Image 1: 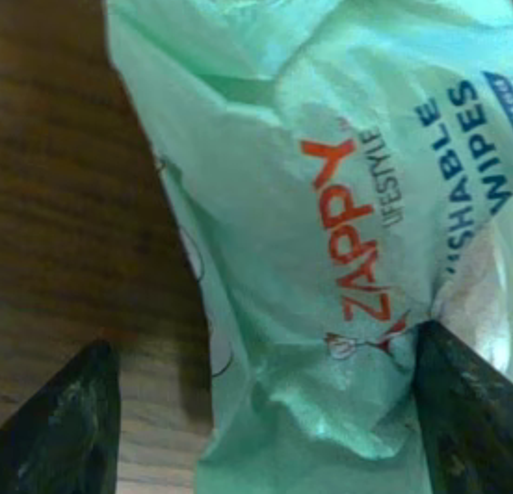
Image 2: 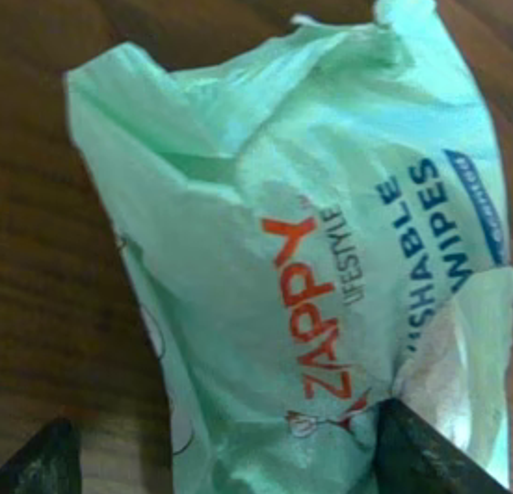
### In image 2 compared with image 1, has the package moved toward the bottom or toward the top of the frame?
toward the bottom

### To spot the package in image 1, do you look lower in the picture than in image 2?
no

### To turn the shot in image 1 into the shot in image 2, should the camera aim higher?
yes

